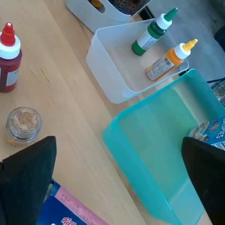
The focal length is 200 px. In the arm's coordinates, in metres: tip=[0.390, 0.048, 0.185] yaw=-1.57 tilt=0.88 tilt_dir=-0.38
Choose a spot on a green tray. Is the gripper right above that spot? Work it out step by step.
Green tray: at (165, 155)
Going straight down, the gripper lands at: (49, 181)
Offset right in the image ≈ 0.215 m
Offset up in the image ≈ 0.058 m
Image right, in the arm's axes = (cos(yaw), sin(yaw)) = (cos(-1.57), sin(-1.57)) = (0.001, -1.000)
Image up, in the arm's axes = (-sin(yaw), cos(yaw)) = (1.000, 0.001)
Move = offset right × image right + offset up × image up = 0.215 × (0.001, -1.000) + 0.058 × (1.000, 0.001) = (0.058, -0.215) m
New position = tip + move = (0.390, 0.048) + (0.058, -0.215) = (0.448, -0.167) m
Distance to move = √(0.058² + (-0.215)²) = 0.223 m
Lined up (within 0.02 m)? 0.223 ≥ 0.02, so no
